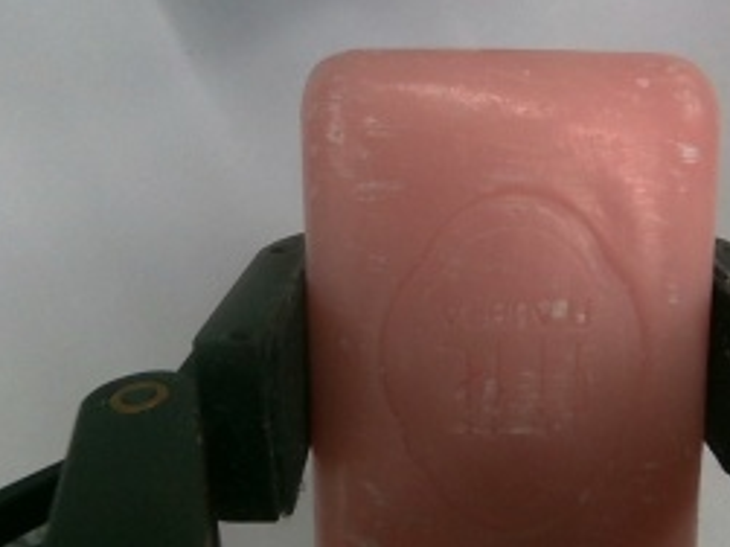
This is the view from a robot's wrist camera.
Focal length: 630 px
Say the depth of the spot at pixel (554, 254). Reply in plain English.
From the viewpoint of this photo, the spot at pixel (554, 254) is 7.1 centimeters away.
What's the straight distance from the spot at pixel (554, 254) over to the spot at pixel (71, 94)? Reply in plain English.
Taking depth into account, the spot at pixel (554, 254) and the spot at pixel (71, 94) are 13.3 centimeters apart.
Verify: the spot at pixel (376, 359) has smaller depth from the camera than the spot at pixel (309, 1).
yep
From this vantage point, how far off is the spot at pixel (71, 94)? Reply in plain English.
From where the picture was taken, the spot at pixel (71, 94) is about 15.9 centimeters away.
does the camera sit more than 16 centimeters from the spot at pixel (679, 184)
nope
